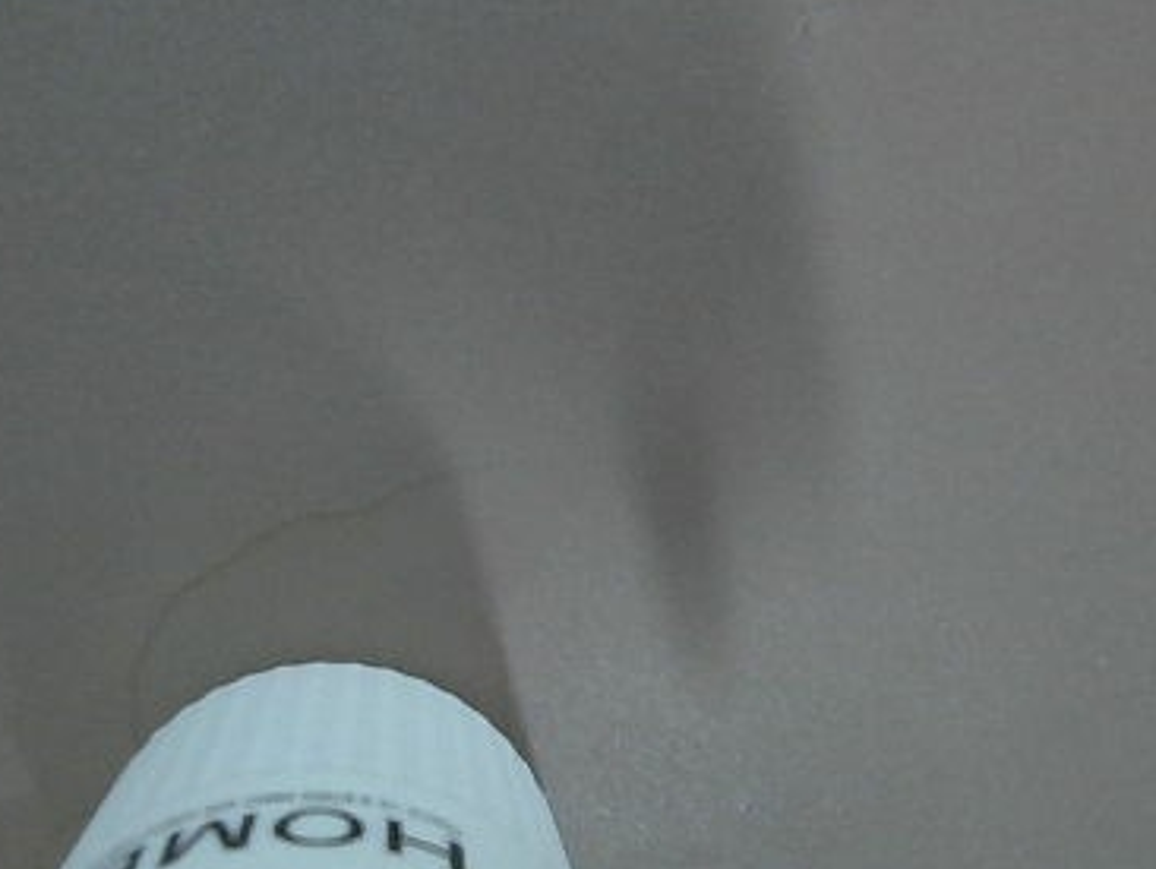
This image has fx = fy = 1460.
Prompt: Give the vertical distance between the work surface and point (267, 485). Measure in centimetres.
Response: 0.0

